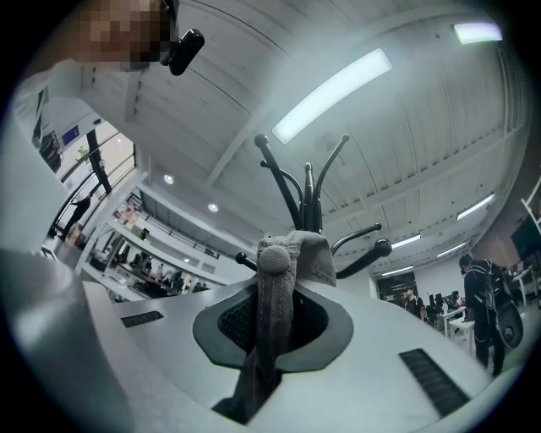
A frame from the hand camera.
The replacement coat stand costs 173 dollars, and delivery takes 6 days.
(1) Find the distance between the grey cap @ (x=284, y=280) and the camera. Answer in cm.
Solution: 8
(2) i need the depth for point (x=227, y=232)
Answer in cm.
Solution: 240
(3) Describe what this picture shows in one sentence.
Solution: A fisheye view looks up past a white surface at a grey fabric item in front of a dark branching stand, inside a large room with a white ceiling and people around.
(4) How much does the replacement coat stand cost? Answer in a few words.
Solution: 173 dollars
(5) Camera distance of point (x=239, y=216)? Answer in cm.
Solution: 223
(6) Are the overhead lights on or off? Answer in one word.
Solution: On
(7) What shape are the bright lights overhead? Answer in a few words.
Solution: Long rectangles
